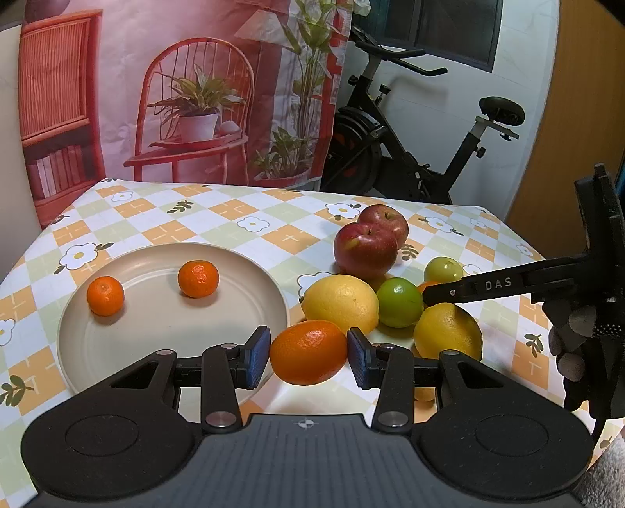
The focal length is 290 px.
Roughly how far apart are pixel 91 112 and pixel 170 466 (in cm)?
77.6

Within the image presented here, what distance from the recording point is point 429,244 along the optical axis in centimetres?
41.2

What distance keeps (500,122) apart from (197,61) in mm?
1120

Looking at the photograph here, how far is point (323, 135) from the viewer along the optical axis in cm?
126.5

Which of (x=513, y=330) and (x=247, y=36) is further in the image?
(x=247, y=36)

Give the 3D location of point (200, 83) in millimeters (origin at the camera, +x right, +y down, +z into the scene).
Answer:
(-307, -528, 695)

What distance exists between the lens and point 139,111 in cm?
60.0

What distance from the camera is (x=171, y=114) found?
68.2cm

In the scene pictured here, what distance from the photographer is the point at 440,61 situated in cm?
110.8

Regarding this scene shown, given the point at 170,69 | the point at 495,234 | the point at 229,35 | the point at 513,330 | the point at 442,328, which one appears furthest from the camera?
the point at 229,35

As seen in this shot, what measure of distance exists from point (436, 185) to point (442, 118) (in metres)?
0.419

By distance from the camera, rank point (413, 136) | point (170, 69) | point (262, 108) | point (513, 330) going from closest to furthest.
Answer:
point (513, 330), point (170, 69), point (262, 108), point (413, 136)

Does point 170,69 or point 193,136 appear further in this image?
point 193,136

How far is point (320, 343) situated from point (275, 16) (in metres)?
1.058

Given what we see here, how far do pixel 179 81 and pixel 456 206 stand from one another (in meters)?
0.792

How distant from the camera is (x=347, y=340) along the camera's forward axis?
0.150 m

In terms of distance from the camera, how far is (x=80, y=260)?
271 millimetres

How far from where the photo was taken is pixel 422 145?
54.26 inches

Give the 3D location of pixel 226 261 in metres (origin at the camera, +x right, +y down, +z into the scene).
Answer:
(-0.077, -0.003, 0.279)

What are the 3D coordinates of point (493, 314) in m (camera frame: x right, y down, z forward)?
(0.226, 0.061, 0.297)

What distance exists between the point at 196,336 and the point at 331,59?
1261mm

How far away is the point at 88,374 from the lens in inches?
6.30

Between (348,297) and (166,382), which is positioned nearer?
(166,382)
